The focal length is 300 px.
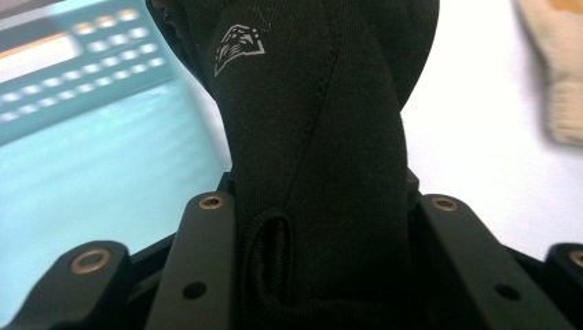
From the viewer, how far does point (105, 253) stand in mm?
61

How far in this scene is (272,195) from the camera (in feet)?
0.25

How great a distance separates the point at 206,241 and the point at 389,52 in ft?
0.26

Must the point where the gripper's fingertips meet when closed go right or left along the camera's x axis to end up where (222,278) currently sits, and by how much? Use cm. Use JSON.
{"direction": "left", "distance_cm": 1.7}

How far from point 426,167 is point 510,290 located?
20.4 centimetres

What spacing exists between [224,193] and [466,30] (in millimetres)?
316

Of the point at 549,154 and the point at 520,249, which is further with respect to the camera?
the point at 549,154

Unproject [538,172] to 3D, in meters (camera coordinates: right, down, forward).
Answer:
(0.201, 0.006, 0.241)

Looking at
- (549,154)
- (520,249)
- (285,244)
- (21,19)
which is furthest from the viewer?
(549,154)

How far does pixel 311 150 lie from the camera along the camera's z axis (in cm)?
7.9

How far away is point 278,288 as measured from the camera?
0.07 m

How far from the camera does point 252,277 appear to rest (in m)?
0.07

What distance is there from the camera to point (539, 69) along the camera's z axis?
278 mm

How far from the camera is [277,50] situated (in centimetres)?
8.6

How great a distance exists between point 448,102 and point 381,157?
0.23 m

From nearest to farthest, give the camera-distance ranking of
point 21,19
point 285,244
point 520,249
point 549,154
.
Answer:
point 285,244 → point 21,19 → point 520,249 → point 549,154

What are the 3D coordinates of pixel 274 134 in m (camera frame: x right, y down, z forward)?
(-0.005, -0.008, 0.080)

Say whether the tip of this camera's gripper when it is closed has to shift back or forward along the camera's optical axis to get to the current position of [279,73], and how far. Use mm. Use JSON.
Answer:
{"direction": "back", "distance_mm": 24}

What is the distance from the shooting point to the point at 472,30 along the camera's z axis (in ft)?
0.96

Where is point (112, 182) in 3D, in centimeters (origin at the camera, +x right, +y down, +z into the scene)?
(-14.0, 1.3, 23.1)

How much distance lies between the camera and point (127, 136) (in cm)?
24.5

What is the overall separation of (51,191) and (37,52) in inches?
3.96

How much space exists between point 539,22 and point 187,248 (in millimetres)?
380

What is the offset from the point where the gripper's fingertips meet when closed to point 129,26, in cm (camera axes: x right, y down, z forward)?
(-12.2, -9.6, 10.7)

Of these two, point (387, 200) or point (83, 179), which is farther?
point (83, 179)

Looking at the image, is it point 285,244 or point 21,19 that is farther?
point 21,19

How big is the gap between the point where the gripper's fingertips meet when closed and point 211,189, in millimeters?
143
